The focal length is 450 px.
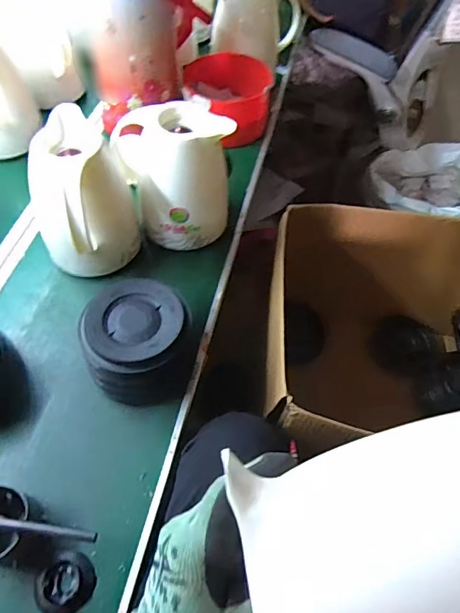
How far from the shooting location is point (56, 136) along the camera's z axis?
23.72 inches

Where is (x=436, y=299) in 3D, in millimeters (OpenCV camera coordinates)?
(480, -17, 1044)

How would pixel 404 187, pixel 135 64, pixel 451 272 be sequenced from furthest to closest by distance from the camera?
pixel 404 187 → pixel 451 272 → pixel 135 64

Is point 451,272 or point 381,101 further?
point 381,101

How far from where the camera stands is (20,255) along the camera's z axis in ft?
2.311

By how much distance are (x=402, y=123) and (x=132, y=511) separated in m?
1.278

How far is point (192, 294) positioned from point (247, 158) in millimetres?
318

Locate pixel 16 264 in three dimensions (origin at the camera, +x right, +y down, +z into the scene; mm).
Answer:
(-328, -64, 693)

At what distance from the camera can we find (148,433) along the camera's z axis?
1.814ft

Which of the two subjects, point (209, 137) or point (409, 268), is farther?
point (409, 268)

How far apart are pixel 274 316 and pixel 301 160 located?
45.35 inches

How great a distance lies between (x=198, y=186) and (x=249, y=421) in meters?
0.337

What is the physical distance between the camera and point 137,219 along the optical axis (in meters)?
0.707

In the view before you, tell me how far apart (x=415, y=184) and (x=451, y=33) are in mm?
494

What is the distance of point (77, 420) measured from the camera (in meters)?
0.558

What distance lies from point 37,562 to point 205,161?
0.528m

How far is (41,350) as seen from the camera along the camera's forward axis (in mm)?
594

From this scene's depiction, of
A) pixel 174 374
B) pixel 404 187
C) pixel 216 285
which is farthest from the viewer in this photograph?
pixel 404 187

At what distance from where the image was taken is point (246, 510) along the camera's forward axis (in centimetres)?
23.3

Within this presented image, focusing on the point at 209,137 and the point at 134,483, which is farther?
the point at 209,137

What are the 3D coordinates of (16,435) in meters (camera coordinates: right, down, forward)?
(-0.255, 0.155, 0.537)

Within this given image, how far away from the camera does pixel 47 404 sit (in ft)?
1.840

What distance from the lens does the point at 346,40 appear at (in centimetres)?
119.6
